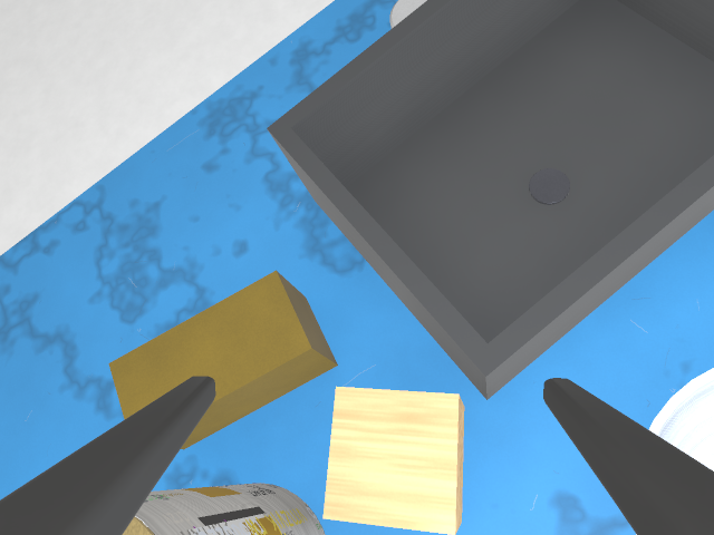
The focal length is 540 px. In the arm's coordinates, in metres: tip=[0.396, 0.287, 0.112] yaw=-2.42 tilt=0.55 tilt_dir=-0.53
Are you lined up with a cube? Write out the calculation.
Cube: pixel (396, 459)
Going straight down, the gripper lands at: (404, 407)
Gap right in the image ≈ -0.002 m
Gap up in the image ≈ -0.018 m
Image right, in the arm's axes = (cos(yaw), sin(yaw)) = (cos(-2.42), sin(-2.42)) = (-0.751, -0.661)
Image up, in the arm's axes = (-sin(yaw), cos(yaw)) = (0.661, -0.751)
Move = gap right · image right + gap up · image up = -0.002 · (-0.751, -0.661) + (-0.018) · (0.661, -0.751) = (-0.010, 0.015) m
Target = tip + move = (0.396, 0.287) + (-0.010, 0.015) = (0.386, 0.302) m
Distance to move = √((-0.010)² + 0.015²) = 0.018 m
Lined up (within 0.02 m)? 0.018 < 0.02, so yes
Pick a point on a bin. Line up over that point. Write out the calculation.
Bin: pixel (479, 145)
Going straight down, the gripper lands at: (404, 407)
Gap right in the image ≈ 0.034 m
Gap up in the image ≈ 0.130 m
Image right, in the arm's axes = (cos(yaw), sin(yaw)) = (cos(-2.42), sin(-2.42)) = (-0.751, -0.661)
Image up, in the arm's axes = (-sin(yaw), cos(yaw)) = (0.661, -0.751)
Move = gap right · image right + gap up · image up = 0.034 · (-0.751, -0.661) + 0.130 · (0.661, -0.751) = (0.060, -0.120) m
Target = tip + move = (0.396, 0.287) + (0.060, -0.120) = (0.456, 0.167) m
Distance to move = √(0.060² + (-0.120)²) = 0.134 m
Lined up to begin with (within 0.02 m)? 0.134 ≥ 0.02, so no
